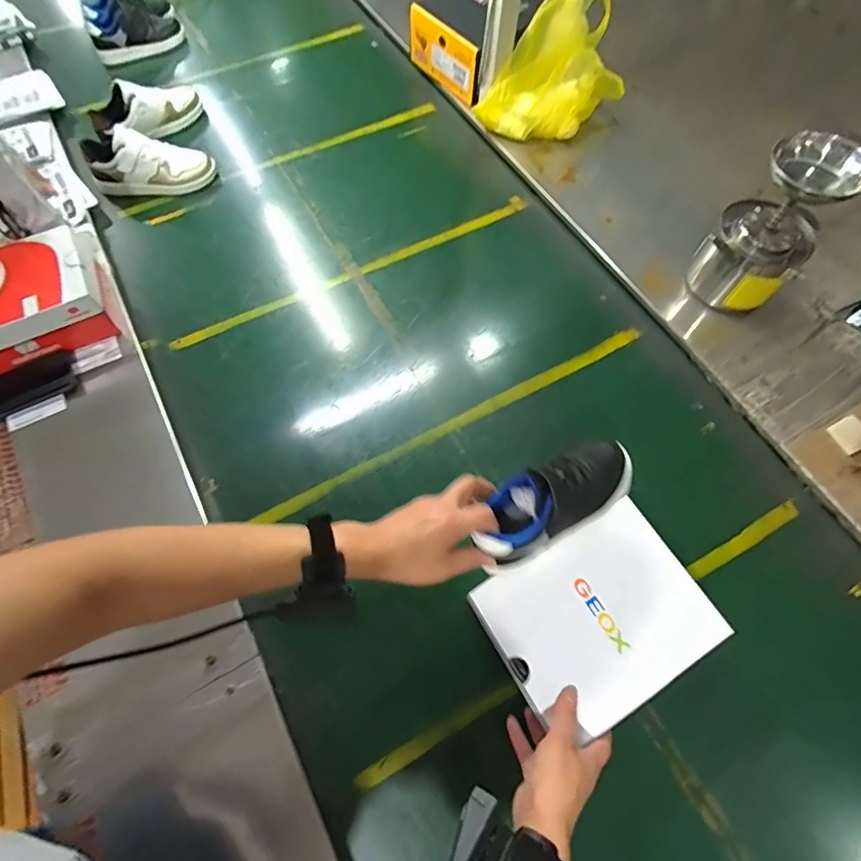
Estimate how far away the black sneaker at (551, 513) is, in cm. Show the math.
Edges: (476, 546), (627, 451)
Actual size across the line of sight ≈ 18.3 cm
Size in pixels = √((627 − 476)² + (546 − 451)²) = 178 px
Focal length ≈ 480 px
Distance = focal length × actual size / size in pixels = 480 × 18.3 / 178 = 49.3 cm
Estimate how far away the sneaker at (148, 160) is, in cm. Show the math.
Edges: (85, 161), (213, 159)
Actual size across the line of sight ≈ 24.0 cm
Size in pixels = √((213 − 85)² + (161 − 159)²) = 128 px
Distance = focal length × actual size / size in pixels = 480 × 24.0 / 128 = 90.0 cm
